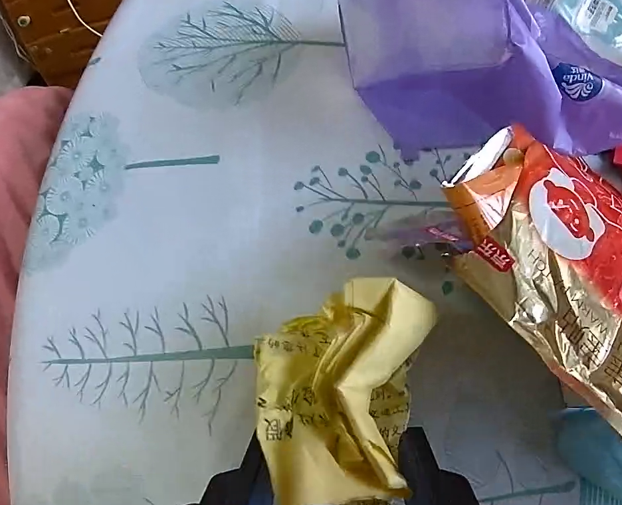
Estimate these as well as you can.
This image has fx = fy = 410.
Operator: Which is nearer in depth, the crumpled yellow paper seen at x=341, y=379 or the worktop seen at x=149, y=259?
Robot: the crumpled yellow paper
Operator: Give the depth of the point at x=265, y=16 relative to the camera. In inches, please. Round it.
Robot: ~8 inches
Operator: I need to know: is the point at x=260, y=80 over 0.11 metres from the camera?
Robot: yes
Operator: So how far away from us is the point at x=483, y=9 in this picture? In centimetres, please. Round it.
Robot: ~11 centimetres
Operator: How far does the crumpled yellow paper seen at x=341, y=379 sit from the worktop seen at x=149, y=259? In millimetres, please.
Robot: ~94 millimetres
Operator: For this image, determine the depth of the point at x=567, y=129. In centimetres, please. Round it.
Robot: ~15 centimetres
